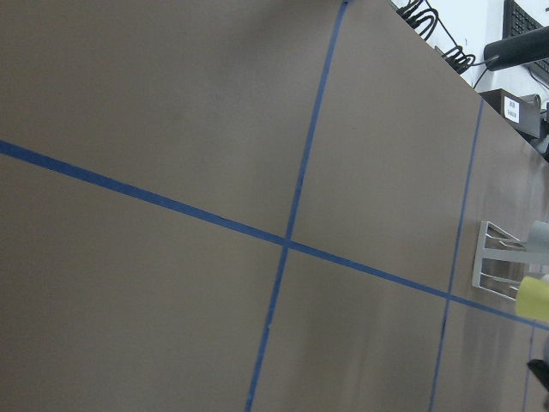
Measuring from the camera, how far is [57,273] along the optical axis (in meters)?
0.347

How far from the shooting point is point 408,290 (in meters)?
0.652

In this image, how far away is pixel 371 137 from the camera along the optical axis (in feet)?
1.946

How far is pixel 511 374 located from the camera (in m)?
0.882

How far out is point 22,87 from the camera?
1.080ft

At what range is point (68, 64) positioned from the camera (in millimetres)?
349

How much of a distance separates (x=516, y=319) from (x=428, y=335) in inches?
13.93

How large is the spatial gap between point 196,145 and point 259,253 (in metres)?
0.146

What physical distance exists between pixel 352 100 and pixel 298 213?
0.187 metres

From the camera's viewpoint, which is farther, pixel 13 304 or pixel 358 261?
pixel 358 261

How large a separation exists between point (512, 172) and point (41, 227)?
905 mm

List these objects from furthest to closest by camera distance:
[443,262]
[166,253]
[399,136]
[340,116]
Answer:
[443,262], [399,136], [340,116], [166,253]

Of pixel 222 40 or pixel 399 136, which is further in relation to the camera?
pixel 399 136

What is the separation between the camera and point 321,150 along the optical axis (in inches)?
20.92

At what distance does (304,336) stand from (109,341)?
0.801ft

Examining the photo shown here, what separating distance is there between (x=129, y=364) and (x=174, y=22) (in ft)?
1.123

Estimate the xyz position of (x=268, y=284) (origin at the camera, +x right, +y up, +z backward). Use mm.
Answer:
(-8, -92, -481)

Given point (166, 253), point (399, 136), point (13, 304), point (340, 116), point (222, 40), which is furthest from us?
point (399, 136)

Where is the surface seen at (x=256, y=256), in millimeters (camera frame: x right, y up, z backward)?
(-22, -56, -471)

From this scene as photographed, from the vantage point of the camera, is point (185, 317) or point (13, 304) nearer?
point (13, 304)

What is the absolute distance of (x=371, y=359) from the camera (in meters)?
0.596

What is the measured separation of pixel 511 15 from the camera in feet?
3.486

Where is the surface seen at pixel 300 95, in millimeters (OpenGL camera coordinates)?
(33, 144, -508)
